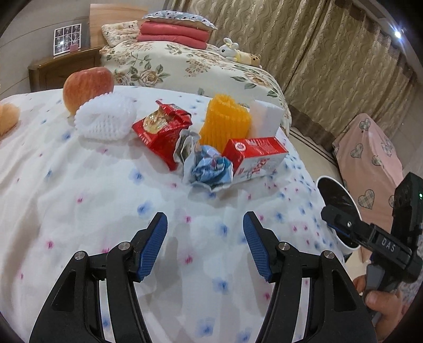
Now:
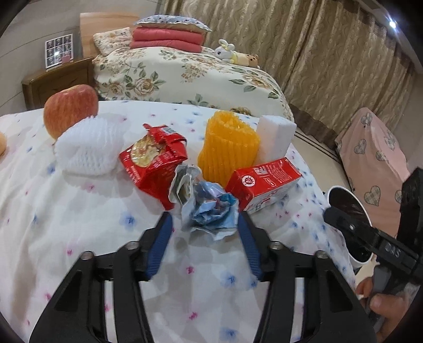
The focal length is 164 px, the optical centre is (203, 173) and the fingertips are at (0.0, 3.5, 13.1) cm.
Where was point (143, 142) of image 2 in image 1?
[154, 115]
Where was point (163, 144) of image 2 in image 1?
[172, 116]
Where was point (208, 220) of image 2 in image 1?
[205, 175]
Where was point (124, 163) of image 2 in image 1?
[136, 131]
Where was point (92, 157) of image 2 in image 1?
[109, 124]
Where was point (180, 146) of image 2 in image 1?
[186, 117]
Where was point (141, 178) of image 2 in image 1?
[152, 140]
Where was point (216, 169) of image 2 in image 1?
[214, 139]
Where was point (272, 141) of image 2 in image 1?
[261, 120]
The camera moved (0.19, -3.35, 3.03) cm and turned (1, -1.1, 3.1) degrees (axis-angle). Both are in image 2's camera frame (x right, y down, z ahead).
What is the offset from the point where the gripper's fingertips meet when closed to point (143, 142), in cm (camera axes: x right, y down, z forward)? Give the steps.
Match in image 1: (154, 115)
Lens distortion: too large to triangulate
Estimated depth ~ 16.4 cm
Right of the camera ~ -6.4 cm
Down from the camera ~ -3.3 cm
Offset = (right, down, depth) - fingertips = (-6.4, -3.3, 16.4) - (0.0, 3.5, 13.1) = (-6.4, -6.8, 3.3) cm
Would closing now pinch that exact spot? no
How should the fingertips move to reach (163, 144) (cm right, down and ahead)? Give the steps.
Match in image 1: (172, 116)
Lens distortion: too large to triangulate
Estimated depth ~ 15.0 cm
Right of the camera = (x - centre x) * depth / focal length = (163 - 203) * 15.0 / 164 = -3.7 cm
Down from the camera = (y - centre y) * depth / focal length = (144 - 173) * 15.0 / 164 = -2.7 cm
Offset = (right, down, depth) - fingertips = (-3.7, -2.7, 15.0) - (0.0, 3.5, 13.1) = (-3.7, -6.2, 1.9) cm
Would closing now pinch that exact spot? no
